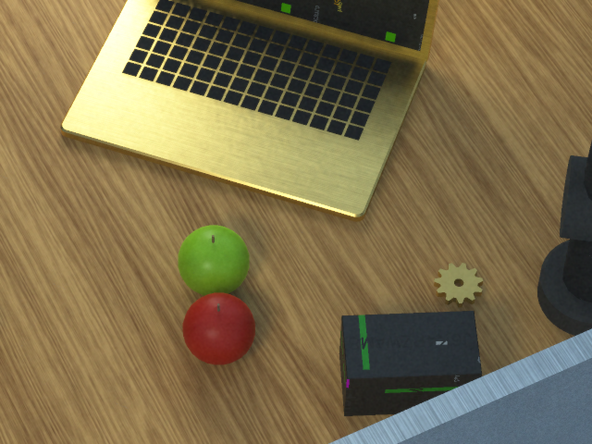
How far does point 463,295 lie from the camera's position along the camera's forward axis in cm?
207.1

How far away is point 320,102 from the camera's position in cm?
220.3

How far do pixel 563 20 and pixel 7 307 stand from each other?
0.687 metres

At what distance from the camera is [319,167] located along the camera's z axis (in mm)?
2154

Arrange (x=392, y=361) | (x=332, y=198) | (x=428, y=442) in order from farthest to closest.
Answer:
(x=332, y=198) > (x=392, y=361) > (x=428, y=442)

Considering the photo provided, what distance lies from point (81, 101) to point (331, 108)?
0.855ft

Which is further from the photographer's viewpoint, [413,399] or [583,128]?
[583,128]

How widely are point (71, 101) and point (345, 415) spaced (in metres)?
0.473

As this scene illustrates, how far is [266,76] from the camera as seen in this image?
7.290ft

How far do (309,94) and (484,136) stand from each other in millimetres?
188

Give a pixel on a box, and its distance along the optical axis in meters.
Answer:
(405, 359), 1.954 meters

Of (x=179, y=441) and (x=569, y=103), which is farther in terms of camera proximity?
(x=569, y=103)

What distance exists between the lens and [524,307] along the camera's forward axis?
207.3 cm

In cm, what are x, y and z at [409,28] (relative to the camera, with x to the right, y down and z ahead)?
(11.9, -20.4, 222.3)

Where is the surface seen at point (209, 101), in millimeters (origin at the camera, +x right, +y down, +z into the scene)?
(-90, -126, 2202)

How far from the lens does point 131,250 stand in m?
2.105

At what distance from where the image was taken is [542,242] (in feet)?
6.952

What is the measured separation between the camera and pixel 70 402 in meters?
2.001
